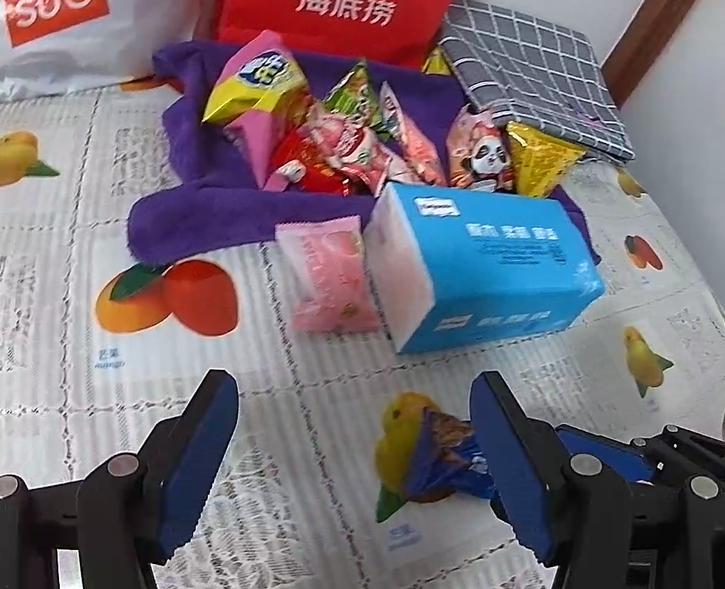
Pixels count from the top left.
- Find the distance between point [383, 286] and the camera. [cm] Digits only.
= 27.1
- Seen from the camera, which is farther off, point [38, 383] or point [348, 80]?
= point [348, 80]
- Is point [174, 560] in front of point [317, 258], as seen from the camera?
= Yep.
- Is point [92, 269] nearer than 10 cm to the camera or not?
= Nope.
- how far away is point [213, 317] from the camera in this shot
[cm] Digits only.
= 23.4
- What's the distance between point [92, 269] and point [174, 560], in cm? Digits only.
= 16.5
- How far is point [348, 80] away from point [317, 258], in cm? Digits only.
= 15.4
